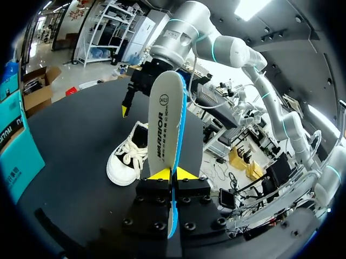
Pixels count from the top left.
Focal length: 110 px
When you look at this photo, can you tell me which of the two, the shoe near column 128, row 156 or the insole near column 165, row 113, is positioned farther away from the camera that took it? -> The shoe is farther.
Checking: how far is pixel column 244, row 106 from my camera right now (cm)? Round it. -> Estimated at 131 centimetres.
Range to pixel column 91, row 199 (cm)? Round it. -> Looks like 18 centimetres.
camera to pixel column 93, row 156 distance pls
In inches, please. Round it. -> Roughly 11 inches from the viewpoint.
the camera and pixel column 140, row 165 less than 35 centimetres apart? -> yes
